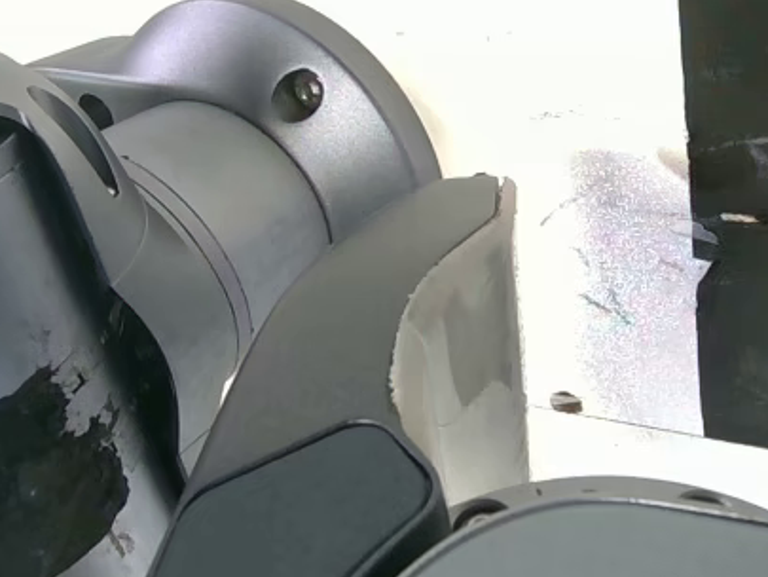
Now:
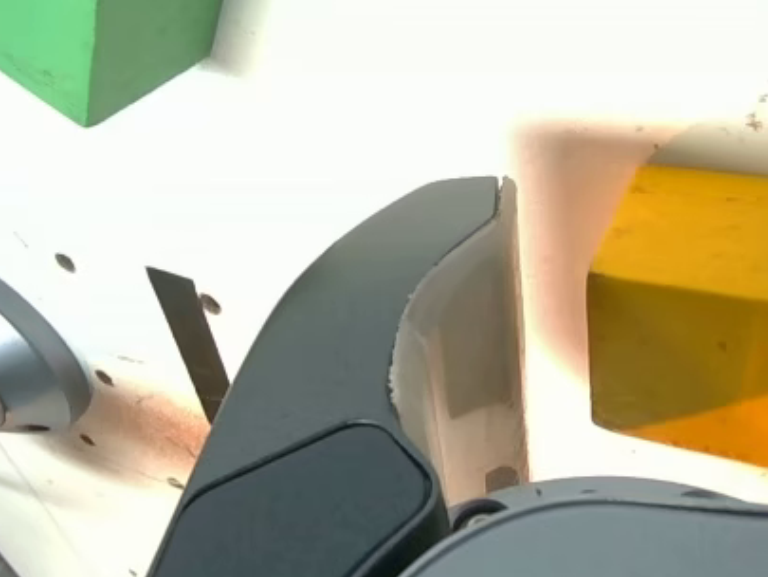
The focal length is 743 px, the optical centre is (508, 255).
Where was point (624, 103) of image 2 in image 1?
out of view
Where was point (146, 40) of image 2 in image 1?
out of view
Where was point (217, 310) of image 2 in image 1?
out of view
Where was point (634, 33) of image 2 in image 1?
out of view
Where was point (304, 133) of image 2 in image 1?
out of view
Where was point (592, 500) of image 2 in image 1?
on the gripper
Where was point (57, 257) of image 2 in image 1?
out of view
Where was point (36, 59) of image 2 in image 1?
out of view
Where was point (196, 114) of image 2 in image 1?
out of view
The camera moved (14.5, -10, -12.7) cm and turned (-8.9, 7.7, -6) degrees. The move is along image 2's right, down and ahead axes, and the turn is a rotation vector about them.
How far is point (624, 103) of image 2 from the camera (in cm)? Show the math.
Same point in image 1: out of view, so can't triangulate
Depth ≈ 14.6 cm
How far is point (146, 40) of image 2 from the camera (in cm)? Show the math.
Same point in image 1: out of view, so can't triangulate
Depth ≈ 15.1 cm
